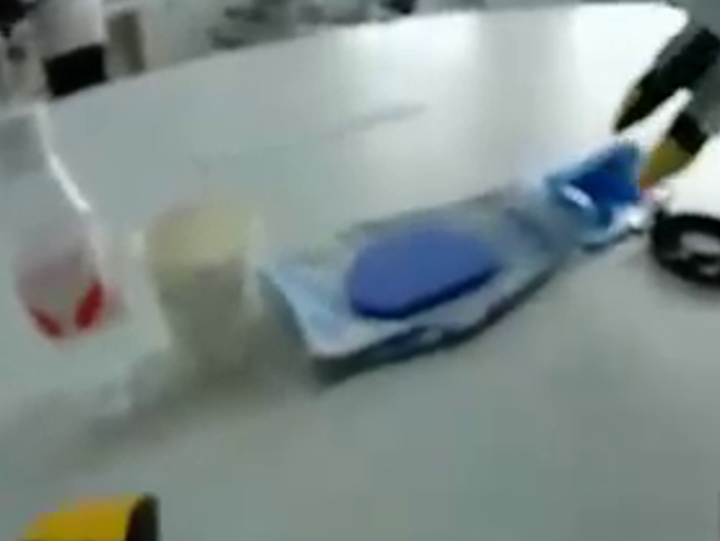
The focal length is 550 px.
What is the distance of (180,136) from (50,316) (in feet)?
1.545

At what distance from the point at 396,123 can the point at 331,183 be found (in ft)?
0.572

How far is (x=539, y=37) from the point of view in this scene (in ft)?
3.549

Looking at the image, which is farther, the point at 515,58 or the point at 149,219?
the point at 515,58

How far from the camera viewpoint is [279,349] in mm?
336

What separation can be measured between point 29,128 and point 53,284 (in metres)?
0.075

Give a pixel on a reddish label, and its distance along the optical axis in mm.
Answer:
[61, 292], 246 mm

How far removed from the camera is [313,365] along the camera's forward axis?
32.2 cm

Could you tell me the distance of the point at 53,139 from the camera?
737mm

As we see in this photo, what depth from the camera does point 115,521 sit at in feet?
0.309

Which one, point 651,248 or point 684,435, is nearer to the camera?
point 684,435

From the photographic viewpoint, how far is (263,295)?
1.253 feet

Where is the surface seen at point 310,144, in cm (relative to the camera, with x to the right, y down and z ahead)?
(-5.7, -14.1, 60.8)

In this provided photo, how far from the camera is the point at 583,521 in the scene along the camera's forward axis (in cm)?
21.9

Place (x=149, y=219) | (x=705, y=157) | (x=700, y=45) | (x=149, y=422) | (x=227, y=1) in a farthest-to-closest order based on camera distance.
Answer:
(x=227, y=1)
(x=705, y=157)
(x=149, y=219)
(x=700, y=45)
(x=149, y=422)

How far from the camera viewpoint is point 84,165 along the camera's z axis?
24.70 inches

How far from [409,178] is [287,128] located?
0.694 feet

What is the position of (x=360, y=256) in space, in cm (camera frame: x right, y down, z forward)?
(0.0, -1.0, 39.0)
